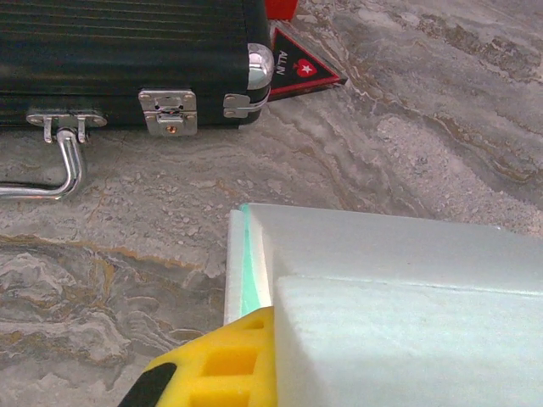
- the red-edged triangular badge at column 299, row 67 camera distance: 23.2 centimetres
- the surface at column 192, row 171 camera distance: 20.2 centimetres
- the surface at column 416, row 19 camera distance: 28.1 centimetres
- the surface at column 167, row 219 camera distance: 19.0 centimetres
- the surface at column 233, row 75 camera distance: 15.7 centimetres
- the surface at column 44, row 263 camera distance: 17.1 centimetres
